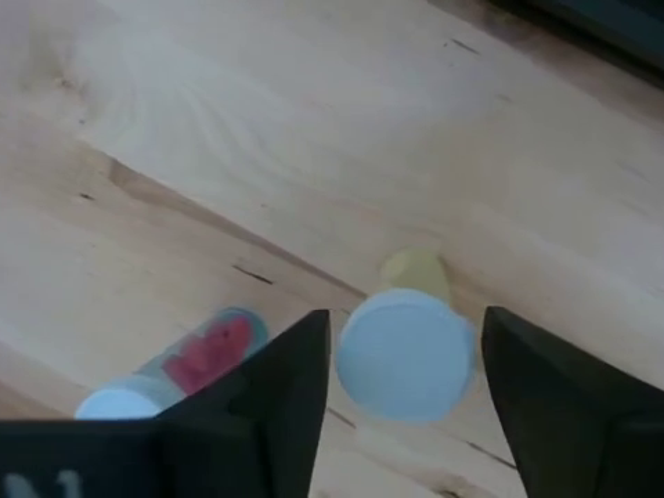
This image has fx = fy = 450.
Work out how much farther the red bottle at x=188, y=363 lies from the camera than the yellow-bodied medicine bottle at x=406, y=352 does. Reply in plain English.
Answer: About 33 mm.
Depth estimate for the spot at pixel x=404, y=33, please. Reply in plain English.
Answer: Close to 127 mm.
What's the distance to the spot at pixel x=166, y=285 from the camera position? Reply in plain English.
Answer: The camera is 159 mm from the spot at pixel x=166, y=285.
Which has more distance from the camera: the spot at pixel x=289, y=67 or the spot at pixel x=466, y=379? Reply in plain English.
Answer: The spot at pixel x=289, y=67 is more distant.
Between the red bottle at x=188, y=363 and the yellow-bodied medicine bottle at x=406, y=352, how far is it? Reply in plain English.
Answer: I get 61 mm.
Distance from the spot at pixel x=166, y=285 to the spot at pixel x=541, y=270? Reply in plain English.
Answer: It's about 124 mm.
